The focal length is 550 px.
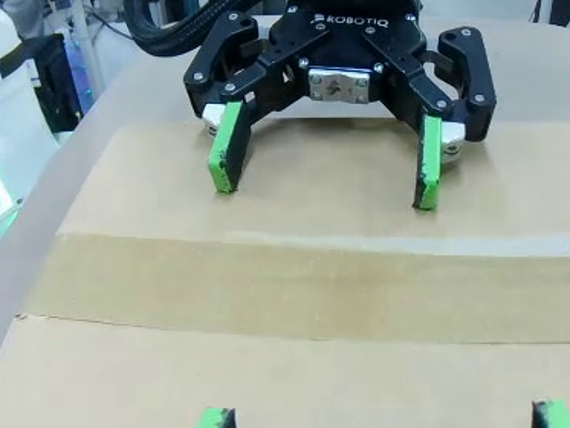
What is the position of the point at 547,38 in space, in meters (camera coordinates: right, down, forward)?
(0.343, -0.240, 0.653)

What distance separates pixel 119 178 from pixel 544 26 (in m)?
0.658

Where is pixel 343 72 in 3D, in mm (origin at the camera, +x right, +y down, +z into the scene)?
(27, -70, 265)

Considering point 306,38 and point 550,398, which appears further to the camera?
point 306,38

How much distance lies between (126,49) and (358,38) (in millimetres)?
1871

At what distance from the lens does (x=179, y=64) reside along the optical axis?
0.648 m

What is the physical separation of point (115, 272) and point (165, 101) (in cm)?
38.2

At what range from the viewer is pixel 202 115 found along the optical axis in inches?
10.43

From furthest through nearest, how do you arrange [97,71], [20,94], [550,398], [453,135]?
[97,71]
[20,94]
[453,135]
[550,398]

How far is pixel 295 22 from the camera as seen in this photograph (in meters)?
0.280

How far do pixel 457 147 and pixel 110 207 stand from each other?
0.166 m

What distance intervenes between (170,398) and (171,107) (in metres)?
0.439

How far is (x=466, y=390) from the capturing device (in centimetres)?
14.9

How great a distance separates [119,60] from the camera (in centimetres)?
197.7

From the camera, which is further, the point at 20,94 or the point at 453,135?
the point at 20,94

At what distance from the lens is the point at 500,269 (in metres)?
0.206

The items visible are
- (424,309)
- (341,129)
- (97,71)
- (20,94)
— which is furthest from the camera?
(97,71)

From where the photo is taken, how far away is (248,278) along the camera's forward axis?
215mm

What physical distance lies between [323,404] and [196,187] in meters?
0.141

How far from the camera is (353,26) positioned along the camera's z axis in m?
0.276

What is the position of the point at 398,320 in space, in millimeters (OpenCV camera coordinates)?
(40, 38, 192)

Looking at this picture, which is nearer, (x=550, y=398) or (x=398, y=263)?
(x=550, y=398)

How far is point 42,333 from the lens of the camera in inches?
7.13
